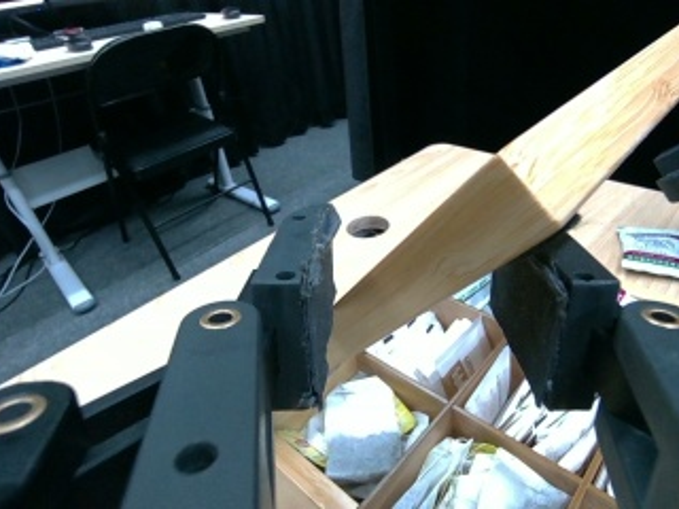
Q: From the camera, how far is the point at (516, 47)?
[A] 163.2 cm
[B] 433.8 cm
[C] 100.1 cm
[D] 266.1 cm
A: C
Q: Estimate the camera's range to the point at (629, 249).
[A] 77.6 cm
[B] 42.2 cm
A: B
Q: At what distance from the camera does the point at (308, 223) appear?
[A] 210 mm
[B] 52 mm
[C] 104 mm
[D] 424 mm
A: C
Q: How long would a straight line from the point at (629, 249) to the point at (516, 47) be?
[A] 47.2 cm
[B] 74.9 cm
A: B
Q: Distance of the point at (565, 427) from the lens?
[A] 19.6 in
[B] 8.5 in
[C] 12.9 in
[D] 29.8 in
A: B
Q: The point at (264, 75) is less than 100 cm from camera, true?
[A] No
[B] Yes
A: A
